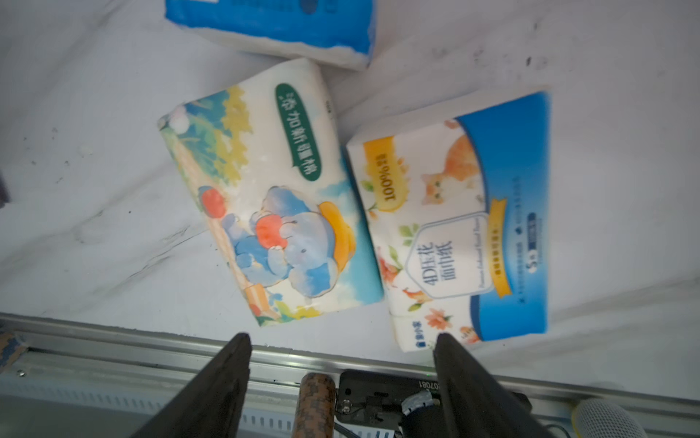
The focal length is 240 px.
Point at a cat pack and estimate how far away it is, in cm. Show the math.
Pixel: (450, 165)
Edges: (370, 234), (547, 206)
Apparent size = sqrt((547 - 370)^2 + (234 - 206)^2) = 179 px
Actual size: about 8.6 cm
Depth = focal length * actual size / apparent size = 240 * 8.6 / 179 = 11.5 cm
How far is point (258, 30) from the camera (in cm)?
10.7
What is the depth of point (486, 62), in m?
0.156
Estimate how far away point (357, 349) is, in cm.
25.2
